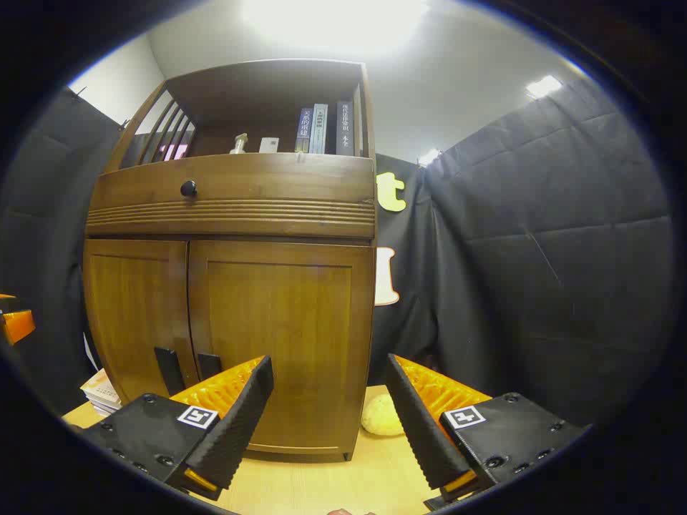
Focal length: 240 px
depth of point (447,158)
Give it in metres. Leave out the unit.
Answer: 1.088
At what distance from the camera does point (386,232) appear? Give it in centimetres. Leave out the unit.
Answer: 124.5
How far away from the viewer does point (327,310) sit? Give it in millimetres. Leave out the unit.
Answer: 306
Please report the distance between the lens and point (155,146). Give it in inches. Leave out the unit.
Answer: 16.9
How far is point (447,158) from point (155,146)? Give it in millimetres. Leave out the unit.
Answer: 1343
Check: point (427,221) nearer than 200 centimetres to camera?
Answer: Yes.
